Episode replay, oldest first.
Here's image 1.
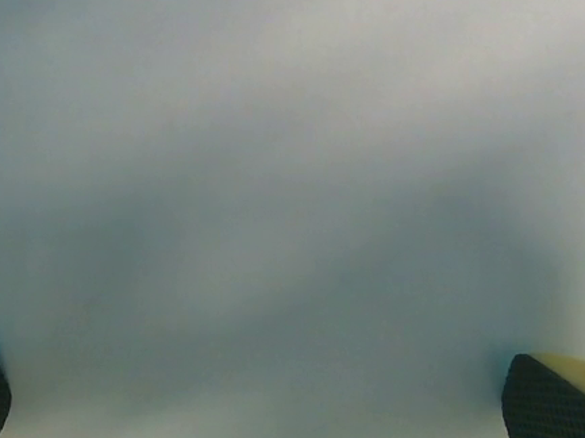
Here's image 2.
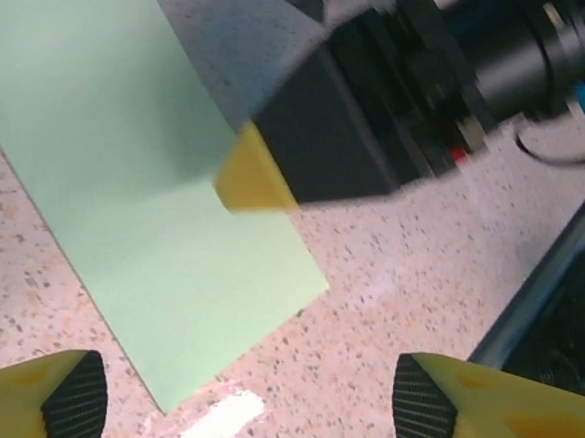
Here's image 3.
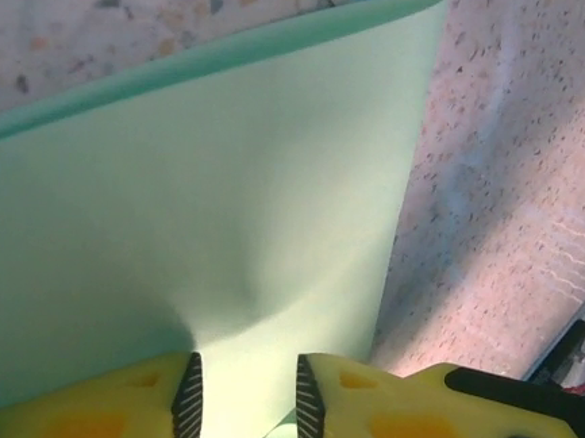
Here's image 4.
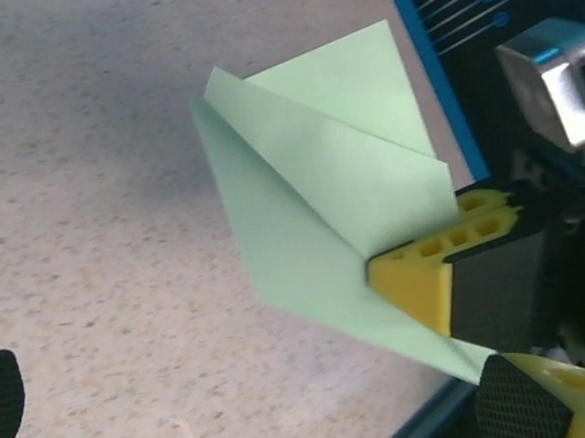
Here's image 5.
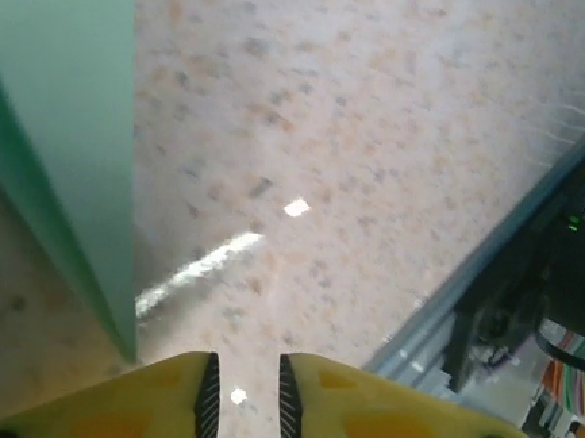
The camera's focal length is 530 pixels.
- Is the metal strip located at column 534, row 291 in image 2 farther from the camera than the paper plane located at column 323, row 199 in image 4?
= yes
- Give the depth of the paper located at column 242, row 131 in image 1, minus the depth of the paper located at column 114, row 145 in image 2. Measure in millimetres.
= -156
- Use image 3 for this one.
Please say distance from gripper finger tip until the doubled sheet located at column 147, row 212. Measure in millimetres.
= 41
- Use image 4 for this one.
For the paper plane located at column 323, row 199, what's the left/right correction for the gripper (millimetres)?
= right by 30
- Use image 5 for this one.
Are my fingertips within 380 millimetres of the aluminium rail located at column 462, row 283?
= yes
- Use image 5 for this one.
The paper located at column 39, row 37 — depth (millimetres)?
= 60
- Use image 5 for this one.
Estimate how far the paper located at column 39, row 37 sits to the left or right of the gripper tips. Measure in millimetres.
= left by 24
